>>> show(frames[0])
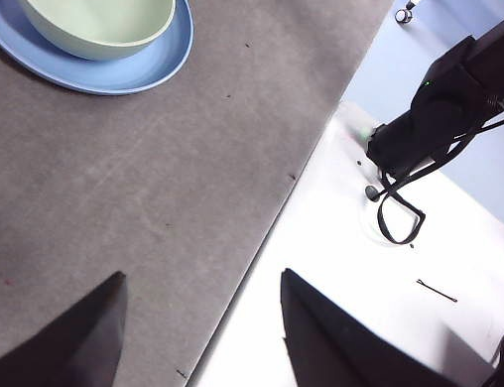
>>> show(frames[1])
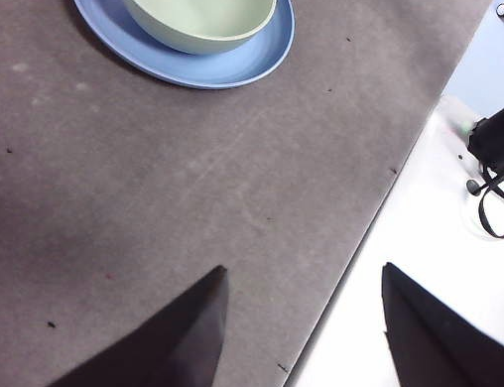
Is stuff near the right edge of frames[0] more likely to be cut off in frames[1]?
Yes.
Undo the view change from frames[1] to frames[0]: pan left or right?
Left.
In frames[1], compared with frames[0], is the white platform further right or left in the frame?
Right.
